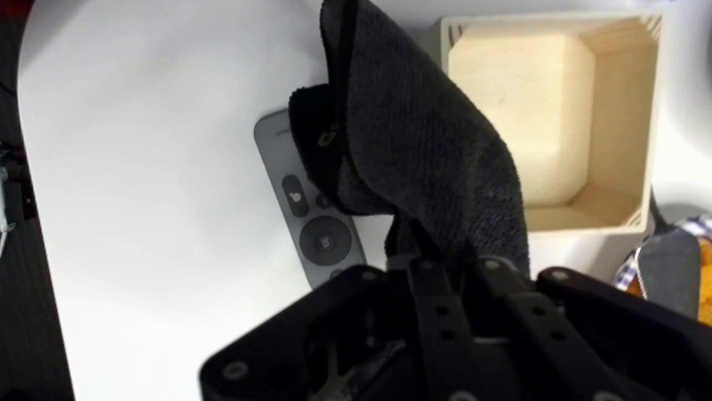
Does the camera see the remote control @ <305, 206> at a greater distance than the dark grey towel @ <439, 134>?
yes
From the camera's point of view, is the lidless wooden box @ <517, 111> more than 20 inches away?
no
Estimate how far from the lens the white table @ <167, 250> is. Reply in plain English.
The white table @ <167, 250> appears at a camera distance of 12.2 inches.
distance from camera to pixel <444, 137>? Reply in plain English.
The distance between the camera and pixel <444, 137> comes out to 5.7 inches.
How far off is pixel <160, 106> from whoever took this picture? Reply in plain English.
Pixel <160, 106> sits 11.2 inches from the camera.
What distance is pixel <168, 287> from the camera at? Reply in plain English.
The z-distance from the camera to pixel <168, 287> is 12.5 inches.
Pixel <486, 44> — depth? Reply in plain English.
Pixel <486, 44> lies at roughly 11.3 inches from the camera.
